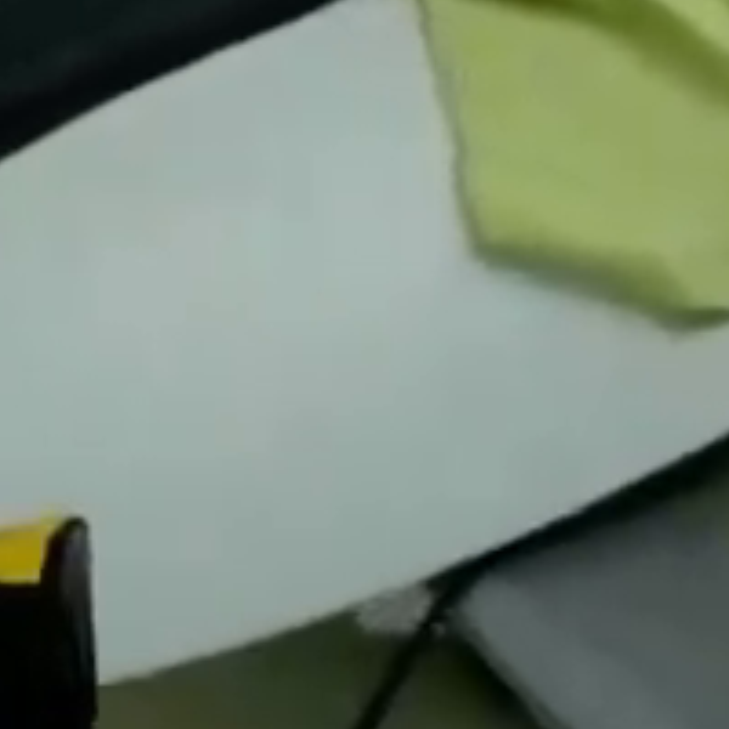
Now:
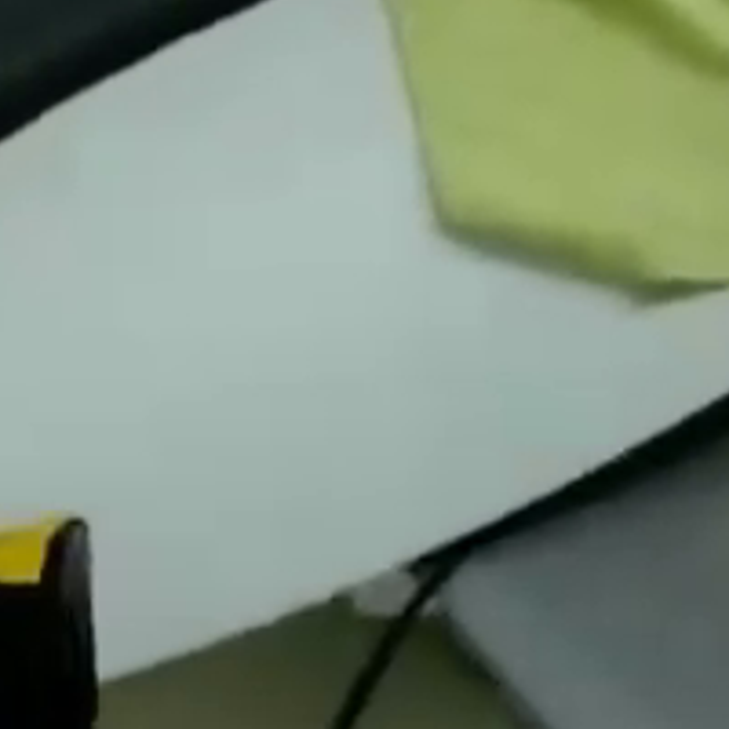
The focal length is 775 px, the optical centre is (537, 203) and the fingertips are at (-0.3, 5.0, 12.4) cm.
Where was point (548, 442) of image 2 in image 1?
[571, 463]
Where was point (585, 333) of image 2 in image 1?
[614, 358]
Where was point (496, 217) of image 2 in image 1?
[529, 240]
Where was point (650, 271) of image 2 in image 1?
[681, 299]
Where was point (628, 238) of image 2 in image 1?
[660, 265]
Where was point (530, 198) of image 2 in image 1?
[564, 223]
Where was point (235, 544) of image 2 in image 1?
[247, 557]
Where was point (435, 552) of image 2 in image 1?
[450, 569]
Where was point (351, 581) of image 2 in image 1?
[363, 597]
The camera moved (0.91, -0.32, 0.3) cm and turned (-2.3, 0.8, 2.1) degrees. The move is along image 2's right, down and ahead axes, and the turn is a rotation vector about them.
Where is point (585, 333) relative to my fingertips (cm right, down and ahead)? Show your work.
Match in image 1: (614, 358)
Lens distortion: small
Without the rotation = (614, 358) rotated by (2.3, -0.8, -2.1) degrees = (608, 323)
Disparity in x = 608 − 585 = 23 px
Pixels from centre = 608 − 537 = 71 px
Depth = (focal length × move right − pixels from centre × move ahead) / disparity = (775 × 0.91 − 71 × 0.3) / 23 = (705.25 − 21.3) / 23 = 683.95 / 23 = 29.7 cm
Right of the camera = (x − centre x) × depth / focal length = (585 − 537) × 29.7 / 775 = 1.8 cm
Down from the camera = (y − centre y) × depth / focal length = (333 − 203) × 29.7 / 775 = 5.0 cm
Offset = (right, down, depth) − fingertips = (1.8, 5.0, 29.7) − (-0.3, 5.0, 12.4) = (2.1, 0.0, 17.3) cm
Between the fingers? no
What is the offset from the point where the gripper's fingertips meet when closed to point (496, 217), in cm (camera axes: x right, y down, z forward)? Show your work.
Match in image 1: (529, 240)
Lens distortion: small
Without the rotation = (529, 240) rotated by (2.3, -0.8, -2.1) degrees = (519, 209)
Disparity in x = 519 − 496 = 23 px
Pixels from centre = 519 − 537 = -18 px
Depth = (focal length × move right − pixels from centre × move ahead) / disparity = (775 × 0.91 − (-18) × 0.3) / 23 = (705.25 − (-5.4)) / 23 = 710.65 / 23 = 30.9 cm
Right of the camera = (x − centre x) × depth / focal length = (496 − 537) × 30.9 / 775 = -1.6 cm
Down from the camera = (y − centre y) × depth / focal length = (217 − 203) × 30.9 / 775 = 0.6 cm
Offset = (right, down, depth) − fingertips = (-1.6, 0.6, 30.9) − (-0.3, 5.0, 12.4) = (-1.3, -4.4, 18.5) cm
Between the fingers? no
